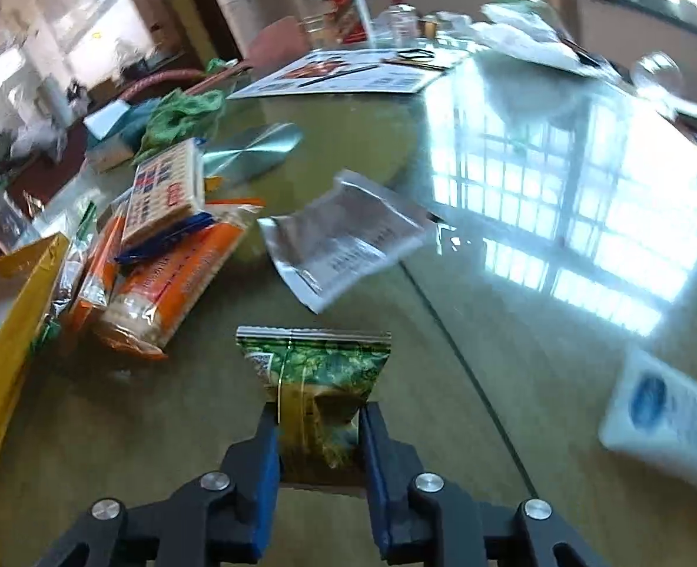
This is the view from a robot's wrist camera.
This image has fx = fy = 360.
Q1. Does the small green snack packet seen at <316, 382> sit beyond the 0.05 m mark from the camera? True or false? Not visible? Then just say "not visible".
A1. true

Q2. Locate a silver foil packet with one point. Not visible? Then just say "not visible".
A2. <346, 236>

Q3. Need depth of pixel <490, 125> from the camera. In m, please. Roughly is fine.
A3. about 0.28 m

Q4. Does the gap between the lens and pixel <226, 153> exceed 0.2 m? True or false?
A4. true

